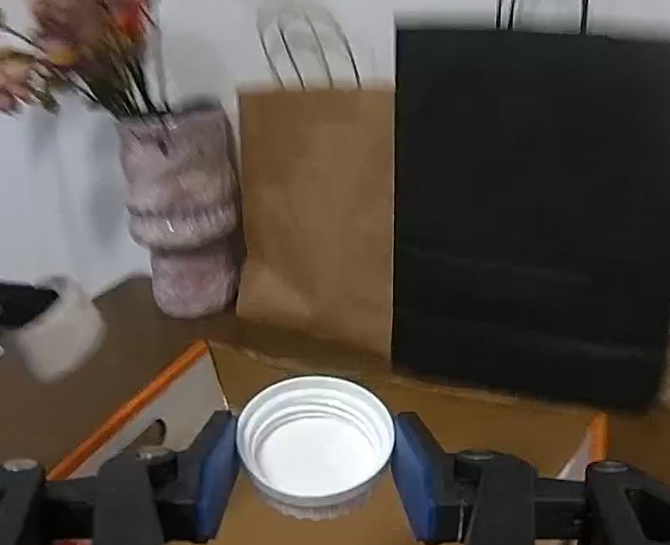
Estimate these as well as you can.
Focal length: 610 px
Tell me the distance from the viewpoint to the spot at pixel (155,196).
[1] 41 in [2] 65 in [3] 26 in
3
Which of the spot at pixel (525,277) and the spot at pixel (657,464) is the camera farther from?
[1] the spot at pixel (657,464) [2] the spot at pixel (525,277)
2
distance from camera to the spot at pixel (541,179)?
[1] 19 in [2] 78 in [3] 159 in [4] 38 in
1
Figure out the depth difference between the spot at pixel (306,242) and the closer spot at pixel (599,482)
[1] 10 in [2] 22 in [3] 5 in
2
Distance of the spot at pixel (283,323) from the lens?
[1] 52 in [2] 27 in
2
